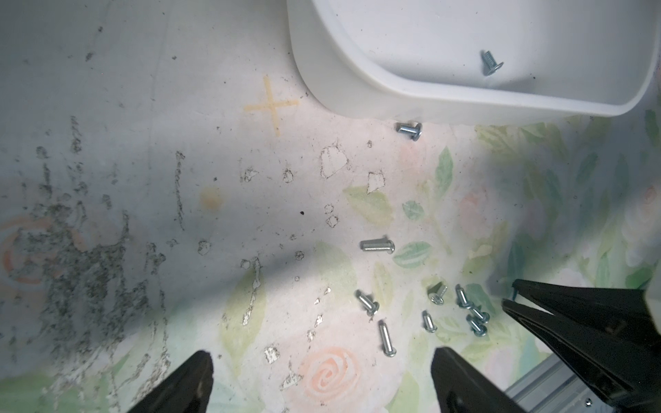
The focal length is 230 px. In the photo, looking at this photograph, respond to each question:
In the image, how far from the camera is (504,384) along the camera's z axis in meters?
0.236

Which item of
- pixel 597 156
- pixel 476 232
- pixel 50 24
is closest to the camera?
pixel 50 24

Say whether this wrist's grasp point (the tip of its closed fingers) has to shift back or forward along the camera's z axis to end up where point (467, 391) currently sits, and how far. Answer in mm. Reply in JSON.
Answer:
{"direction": "back", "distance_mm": 25}

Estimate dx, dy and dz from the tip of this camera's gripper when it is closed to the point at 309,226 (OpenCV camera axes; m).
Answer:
(-0.010, -0.046, 0.060)

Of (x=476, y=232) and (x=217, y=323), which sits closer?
(x=217, y=323)

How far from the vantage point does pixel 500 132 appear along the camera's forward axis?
0.670ft

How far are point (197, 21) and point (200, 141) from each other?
60mm

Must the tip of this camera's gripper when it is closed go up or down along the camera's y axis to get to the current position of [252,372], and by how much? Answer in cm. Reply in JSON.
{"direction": "down", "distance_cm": 4.2}

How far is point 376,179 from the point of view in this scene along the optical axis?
0.553 ft

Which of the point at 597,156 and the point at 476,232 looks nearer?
the point at 476,232

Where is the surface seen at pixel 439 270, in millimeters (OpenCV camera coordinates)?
(97, 41, 195)

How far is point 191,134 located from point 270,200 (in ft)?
0.179

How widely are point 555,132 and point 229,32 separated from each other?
298 millimetres

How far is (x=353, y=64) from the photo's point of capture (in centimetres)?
8.8

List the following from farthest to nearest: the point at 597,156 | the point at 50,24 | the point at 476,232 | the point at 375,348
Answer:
the point at 597,156 → the point at 476,232 → the point at 375,348 → the point at 50,24

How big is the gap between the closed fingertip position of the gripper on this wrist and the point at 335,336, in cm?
7.9

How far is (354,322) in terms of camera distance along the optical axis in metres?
0.173

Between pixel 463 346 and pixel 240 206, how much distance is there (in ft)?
0.736

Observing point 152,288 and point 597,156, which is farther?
point 597,156

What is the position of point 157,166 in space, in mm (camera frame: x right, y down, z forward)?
(-90, -27, 125)

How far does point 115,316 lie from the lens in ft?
0.409

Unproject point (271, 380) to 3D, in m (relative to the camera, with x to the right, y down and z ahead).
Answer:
(-0.035, 0.101, 0.156)

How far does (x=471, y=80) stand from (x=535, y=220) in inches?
5.75

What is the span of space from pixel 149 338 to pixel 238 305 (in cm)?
4.9

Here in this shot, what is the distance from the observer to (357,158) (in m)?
0.162

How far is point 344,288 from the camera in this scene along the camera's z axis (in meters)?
0.168

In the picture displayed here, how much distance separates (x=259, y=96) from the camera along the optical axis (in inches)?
5.44
